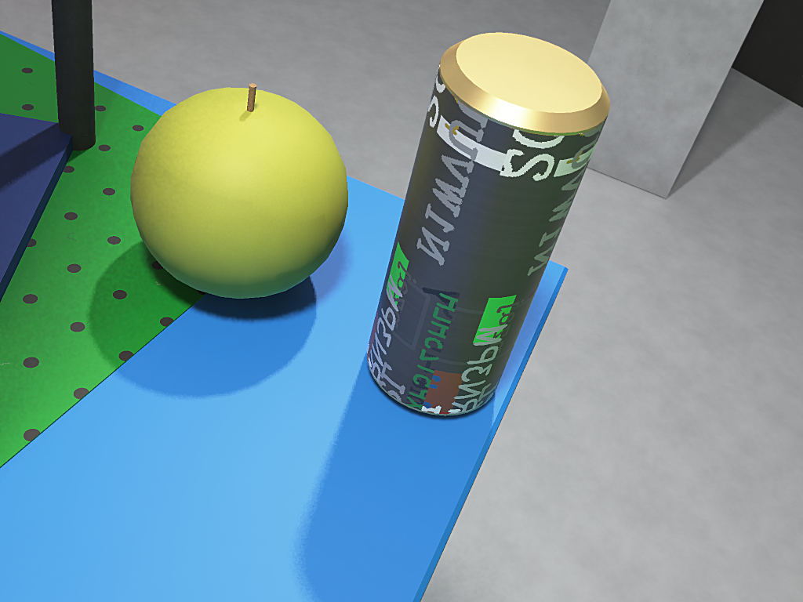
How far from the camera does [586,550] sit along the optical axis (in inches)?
55.15

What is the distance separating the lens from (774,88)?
2.681 metres

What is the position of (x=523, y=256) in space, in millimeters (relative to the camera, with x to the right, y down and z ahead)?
(39, -14, 296)

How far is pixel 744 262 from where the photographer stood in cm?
203.1

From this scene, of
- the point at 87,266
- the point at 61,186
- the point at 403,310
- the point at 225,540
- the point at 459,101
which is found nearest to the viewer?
the point at 459,101

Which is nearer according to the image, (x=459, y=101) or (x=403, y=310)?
(x=459, y=101)

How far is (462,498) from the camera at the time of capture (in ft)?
1.071

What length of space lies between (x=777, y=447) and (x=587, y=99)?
153.0 cm

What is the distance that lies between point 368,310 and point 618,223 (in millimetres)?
1738

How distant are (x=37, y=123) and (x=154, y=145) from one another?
115 millimetres

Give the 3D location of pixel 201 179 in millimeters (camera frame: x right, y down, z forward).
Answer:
(-69, -42, 321)

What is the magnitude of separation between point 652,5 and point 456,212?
1791mm

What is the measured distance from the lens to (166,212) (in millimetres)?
327

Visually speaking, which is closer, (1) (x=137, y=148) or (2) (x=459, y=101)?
(2) (x=459, y=101)

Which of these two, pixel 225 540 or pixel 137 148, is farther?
pixel 137 148

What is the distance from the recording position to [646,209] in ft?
6.909

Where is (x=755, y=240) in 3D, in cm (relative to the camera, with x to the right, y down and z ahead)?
(80.1, -13.8, 210.4)

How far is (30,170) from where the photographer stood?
39.3 cm

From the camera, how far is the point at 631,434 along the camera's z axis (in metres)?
1.592

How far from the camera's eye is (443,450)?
13.36 inches

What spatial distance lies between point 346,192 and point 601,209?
1.781 meters

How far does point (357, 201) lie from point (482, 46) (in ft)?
0.536

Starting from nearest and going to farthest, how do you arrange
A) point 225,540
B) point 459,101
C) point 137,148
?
point 459,101, point 225,540, point 137,148
